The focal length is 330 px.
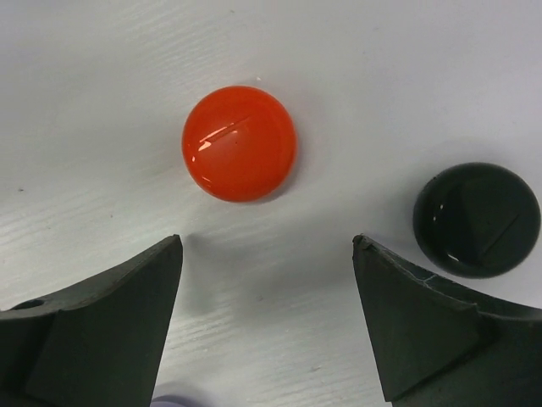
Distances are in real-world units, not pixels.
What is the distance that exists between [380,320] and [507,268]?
6.3 cm

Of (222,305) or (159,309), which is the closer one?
(159,309)

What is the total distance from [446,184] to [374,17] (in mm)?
81

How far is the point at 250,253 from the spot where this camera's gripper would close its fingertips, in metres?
0.01

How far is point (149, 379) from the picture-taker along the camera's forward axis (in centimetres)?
10.9

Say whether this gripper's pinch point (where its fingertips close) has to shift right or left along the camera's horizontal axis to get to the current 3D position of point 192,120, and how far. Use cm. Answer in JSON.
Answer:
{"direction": "left", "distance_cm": 3.1}

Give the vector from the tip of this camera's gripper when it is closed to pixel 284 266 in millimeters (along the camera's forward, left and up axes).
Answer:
(5, -8, -12)

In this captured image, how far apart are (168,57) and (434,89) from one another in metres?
0.12

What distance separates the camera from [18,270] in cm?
16.1

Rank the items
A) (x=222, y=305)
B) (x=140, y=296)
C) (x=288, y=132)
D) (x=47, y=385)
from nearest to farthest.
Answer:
(x=47, y=385) < (x=140, y=296) < (x=288, y=132) < (x=222, y=305)

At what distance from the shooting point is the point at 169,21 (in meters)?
0.15

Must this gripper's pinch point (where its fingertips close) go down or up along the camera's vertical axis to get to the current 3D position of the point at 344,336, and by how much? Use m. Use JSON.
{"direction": "down", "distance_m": 0.045}

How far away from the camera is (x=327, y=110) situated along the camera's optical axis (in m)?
0.15

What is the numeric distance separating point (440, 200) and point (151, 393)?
0.13 meters

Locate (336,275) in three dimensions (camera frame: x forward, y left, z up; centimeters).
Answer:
(15.4, -3.1, -3.3)

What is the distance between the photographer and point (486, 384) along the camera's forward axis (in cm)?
6.2

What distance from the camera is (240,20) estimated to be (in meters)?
0.15

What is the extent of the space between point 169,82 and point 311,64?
0.07 metres

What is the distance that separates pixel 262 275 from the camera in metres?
0.15

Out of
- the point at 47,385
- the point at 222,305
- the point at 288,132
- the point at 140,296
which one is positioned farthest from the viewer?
the point at 222,305

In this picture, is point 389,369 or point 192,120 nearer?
point 389,369

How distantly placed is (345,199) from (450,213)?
0.142 ft

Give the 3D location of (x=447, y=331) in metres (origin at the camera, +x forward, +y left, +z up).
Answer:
(0.071, -0.038, -0.027)

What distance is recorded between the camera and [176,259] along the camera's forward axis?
13.9 cm

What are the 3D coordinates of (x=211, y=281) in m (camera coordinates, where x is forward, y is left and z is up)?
(0.157, 0.028, -0.036)

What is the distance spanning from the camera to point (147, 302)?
0.350ft

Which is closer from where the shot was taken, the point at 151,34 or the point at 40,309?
the point at 40,309
